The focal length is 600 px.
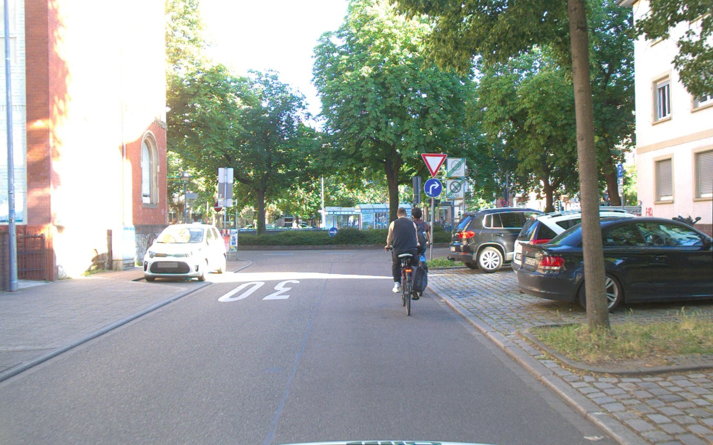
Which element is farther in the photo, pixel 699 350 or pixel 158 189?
pixel 158 189

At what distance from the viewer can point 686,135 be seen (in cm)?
2176

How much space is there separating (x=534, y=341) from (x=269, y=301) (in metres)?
5.81

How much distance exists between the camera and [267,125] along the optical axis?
36114mm

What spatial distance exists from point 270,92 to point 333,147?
713 cm

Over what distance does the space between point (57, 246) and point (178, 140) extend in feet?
47.1

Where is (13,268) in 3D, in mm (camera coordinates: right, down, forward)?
(-7576, 1023, 13024)

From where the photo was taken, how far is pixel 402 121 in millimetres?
33189

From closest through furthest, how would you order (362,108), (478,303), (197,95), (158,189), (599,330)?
(599,330) → (478,303) → (158,189) → (197,95) → (362,108)

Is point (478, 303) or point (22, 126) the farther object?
point (22, 126)

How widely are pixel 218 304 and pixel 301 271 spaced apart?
22.5 feet

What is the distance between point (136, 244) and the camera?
20781 millimetres

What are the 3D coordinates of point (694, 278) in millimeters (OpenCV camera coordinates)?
(5052, 864, 9125)

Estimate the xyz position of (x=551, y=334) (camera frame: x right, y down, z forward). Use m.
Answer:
(2.30, 1.34, 7.30)

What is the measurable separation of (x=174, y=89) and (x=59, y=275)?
14044 millimetres

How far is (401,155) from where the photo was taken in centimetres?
3701

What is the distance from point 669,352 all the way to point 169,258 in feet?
41.3

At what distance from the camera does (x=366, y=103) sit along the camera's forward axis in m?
32.1

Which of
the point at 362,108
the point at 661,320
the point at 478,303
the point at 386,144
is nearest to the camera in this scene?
the point at 661,320

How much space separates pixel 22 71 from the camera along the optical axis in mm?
15447

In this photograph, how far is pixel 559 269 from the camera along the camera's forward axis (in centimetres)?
916

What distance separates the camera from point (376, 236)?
3642 centimetres

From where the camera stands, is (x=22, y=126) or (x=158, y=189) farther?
(x=158, y=189)
